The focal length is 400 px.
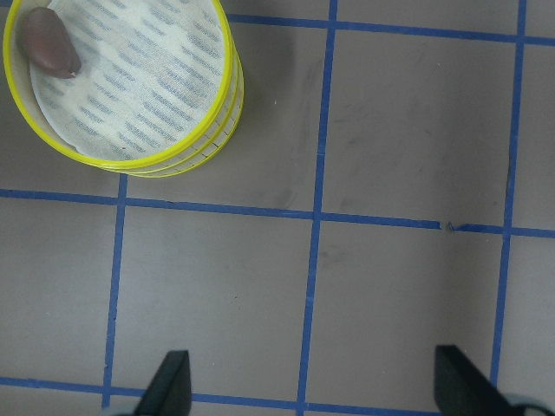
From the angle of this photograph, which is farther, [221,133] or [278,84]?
[278,84]

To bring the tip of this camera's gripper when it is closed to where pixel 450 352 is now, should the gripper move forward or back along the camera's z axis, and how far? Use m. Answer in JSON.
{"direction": "back", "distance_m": 0.023}

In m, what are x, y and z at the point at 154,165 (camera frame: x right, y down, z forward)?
(-0.128, -0.039, 0.399)

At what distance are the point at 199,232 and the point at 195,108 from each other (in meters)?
0.16

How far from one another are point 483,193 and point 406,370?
24.1cm

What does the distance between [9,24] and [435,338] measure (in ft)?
1.91

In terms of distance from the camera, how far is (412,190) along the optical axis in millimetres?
499

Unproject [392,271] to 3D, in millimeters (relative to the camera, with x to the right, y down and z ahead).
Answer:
(137, 83, 500)

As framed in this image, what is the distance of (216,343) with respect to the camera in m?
0.50

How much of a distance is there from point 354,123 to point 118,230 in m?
0.32

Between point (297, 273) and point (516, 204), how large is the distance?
0.936 ft

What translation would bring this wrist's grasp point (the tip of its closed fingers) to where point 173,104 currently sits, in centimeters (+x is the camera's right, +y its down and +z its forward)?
(-12.4, -16.4, 25.2)

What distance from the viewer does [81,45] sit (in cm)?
41.2

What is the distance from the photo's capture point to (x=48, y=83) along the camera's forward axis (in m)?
0.41

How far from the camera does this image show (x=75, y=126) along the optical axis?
414 mm

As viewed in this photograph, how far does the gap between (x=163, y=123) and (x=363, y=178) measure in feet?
0.80

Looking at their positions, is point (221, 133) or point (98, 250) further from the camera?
point (98, 250)

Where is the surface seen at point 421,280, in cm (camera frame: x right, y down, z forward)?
(17.3, 9.4, 49.9)

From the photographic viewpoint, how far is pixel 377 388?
50.0 centimetres

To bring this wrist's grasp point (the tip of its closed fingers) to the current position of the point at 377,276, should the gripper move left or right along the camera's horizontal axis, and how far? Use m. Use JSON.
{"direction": "right", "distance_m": 0.107}

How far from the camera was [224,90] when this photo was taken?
1.236 ft

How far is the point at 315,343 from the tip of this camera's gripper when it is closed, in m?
0.36

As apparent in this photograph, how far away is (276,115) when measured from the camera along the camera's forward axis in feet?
1.64

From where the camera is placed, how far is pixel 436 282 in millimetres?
499

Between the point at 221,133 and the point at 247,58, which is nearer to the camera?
the point at 221,133
